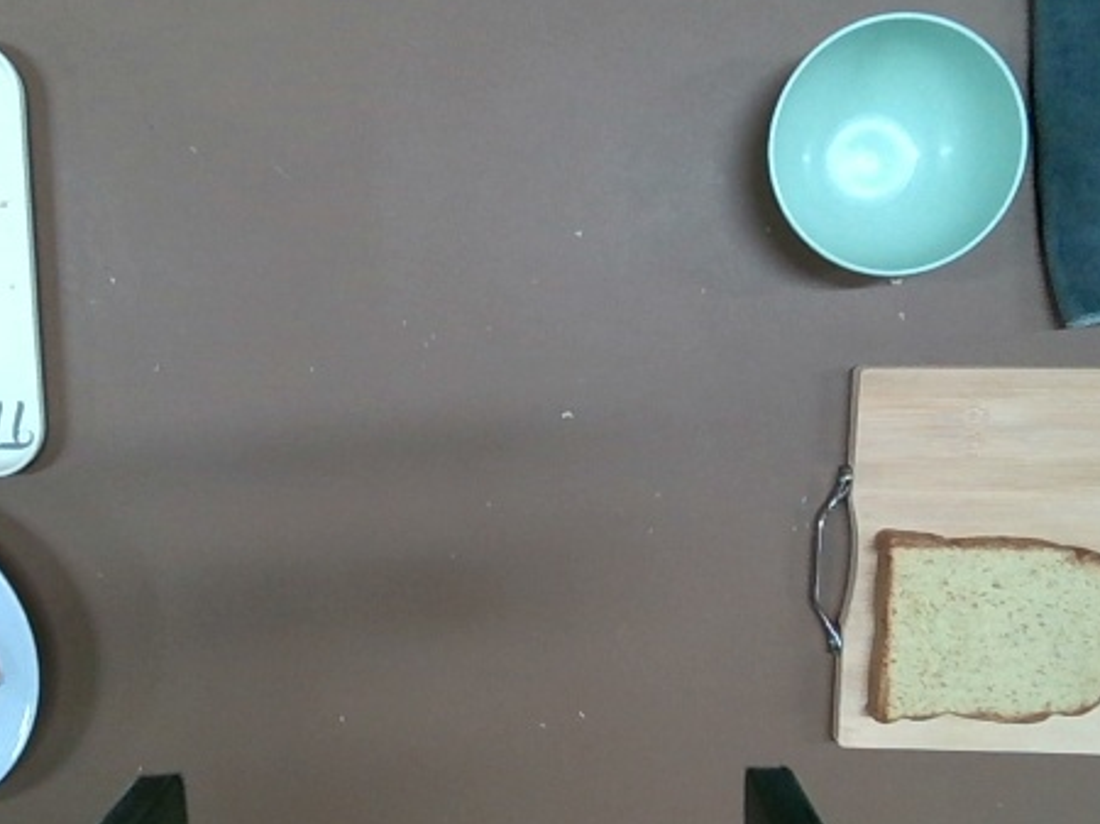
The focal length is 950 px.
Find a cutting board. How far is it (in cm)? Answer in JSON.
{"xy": [961, 451], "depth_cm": 55.7}
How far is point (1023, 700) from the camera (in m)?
0.576
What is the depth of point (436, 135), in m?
0.554
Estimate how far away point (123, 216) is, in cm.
57.3
